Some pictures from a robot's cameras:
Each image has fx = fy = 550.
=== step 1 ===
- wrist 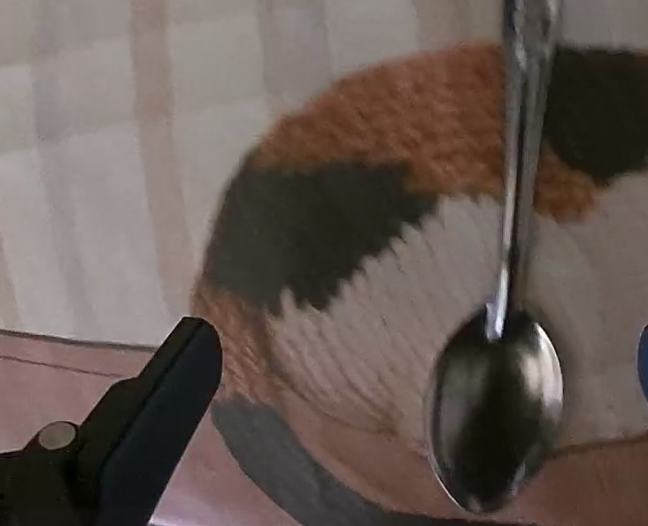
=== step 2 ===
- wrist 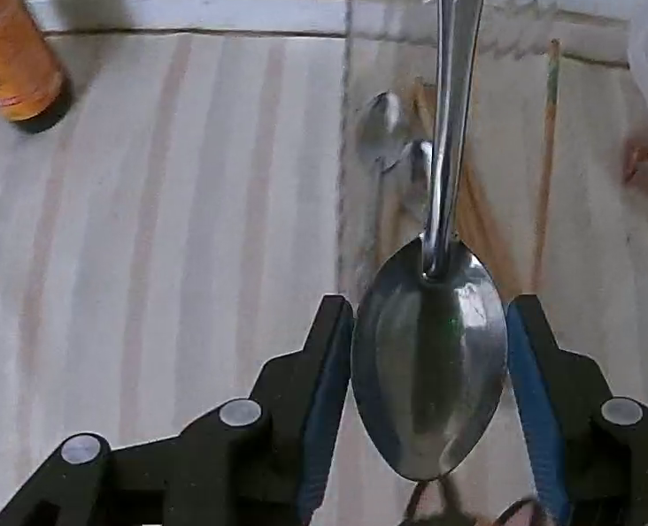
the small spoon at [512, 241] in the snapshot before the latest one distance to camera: 4.9 inches
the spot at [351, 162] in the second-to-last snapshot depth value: 5.1 inches
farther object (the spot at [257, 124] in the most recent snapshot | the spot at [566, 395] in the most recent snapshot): The spot at [257, 124] in the most recent snapshot
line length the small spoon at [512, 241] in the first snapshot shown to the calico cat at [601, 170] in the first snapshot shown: 1.1 inches
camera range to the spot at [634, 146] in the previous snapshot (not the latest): 4.4 inches
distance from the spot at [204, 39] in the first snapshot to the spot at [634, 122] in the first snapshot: 4.4 inches
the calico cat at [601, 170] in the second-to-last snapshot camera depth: 4.5 inches
